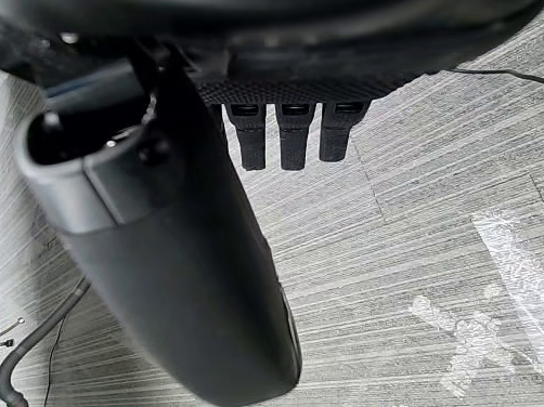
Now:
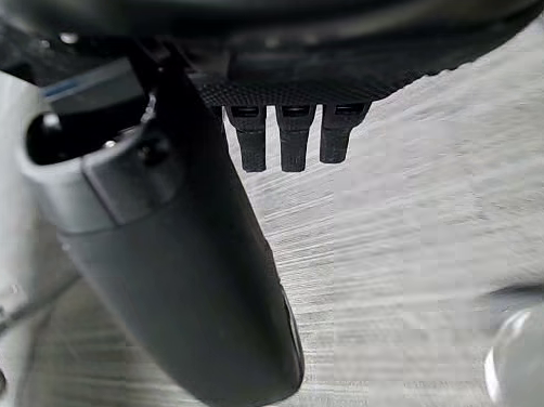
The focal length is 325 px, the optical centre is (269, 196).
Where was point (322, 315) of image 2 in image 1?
hidden
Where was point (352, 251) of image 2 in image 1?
[294, 252]
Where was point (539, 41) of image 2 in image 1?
hidden
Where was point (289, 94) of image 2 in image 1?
on the gripper
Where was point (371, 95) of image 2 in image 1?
on the gripper
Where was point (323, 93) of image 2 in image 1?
on the gripper
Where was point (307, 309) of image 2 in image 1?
hidden
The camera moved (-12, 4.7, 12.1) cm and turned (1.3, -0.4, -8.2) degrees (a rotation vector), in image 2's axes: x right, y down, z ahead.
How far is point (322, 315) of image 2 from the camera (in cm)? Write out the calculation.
In image 1: hidden, so can't triangulate
Depth by eye ≈ 66.0 cm
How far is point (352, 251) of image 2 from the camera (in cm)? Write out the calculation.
In image 1: (294, 252)
Lens distortion: small
Without the rotation = (294, 252) rotated by (-1.3, 0.4, 8.2) degrees = (288, 263)
Parallax in x = 288 − 352 = -64 px
Pixels from centre = 288 − 269 = 19 px
Depth = (focal length × move right − pixels from centre × move ahead) ÷ parallax = (325 × (-12) − 19 × 12.1) ÷ (-64) = (-3900 − 229.9) ÷ (-64) = -4129.9 ÷ (-64) = 64.5 cm
